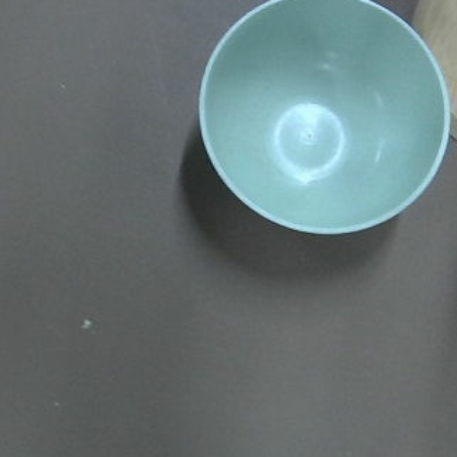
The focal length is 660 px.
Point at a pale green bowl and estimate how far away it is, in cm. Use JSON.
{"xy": [324, 110], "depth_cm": 40.0}
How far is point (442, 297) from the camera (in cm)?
39.6
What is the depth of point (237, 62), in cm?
37.1
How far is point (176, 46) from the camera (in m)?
0.414
